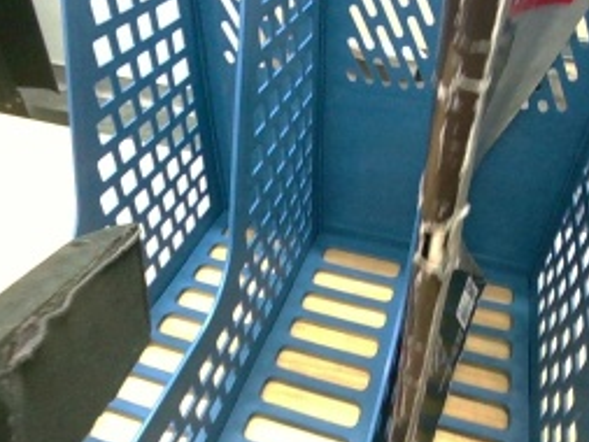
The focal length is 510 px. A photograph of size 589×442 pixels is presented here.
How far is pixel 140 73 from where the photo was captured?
0.939 feet

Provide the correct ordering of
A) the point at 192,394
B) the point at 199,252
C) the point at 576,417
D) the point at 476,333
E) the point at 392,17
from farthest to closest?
the point at 199,252 → the point at 476,333 → the point at 392,17 → the point at 192,394 → the point at 576,417

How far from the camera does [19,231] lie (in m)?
0.420

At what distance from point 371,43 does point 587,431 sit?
22.5 cm

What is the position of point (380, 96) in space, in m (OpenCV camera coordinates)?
(0.054, -0.078, 0.311)

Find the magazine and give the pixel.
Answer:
(450, 219)

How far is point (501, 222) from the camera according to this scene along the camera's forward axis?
339 mm

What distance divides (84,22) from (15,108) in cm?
164.1

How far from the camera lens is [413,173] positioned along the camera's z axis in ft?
1.106

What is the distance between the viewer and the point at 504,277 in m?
0.357

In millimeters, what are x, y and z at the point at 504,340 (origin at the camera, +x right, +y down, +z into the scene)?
(137, 78, 320)

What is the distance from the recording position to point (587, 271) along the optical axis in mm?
232

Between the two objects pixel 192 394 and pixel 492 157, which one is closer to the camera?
pixel 192 394

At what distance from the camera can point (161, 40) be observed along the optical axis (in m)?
0.297

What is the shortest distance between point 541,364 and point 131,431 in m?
0.232

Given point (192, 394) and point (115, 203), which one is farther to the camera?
point (115, 203)

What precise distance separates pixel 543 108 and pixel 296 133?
14.4 centimetres

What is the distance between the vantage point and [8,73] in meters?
1.593
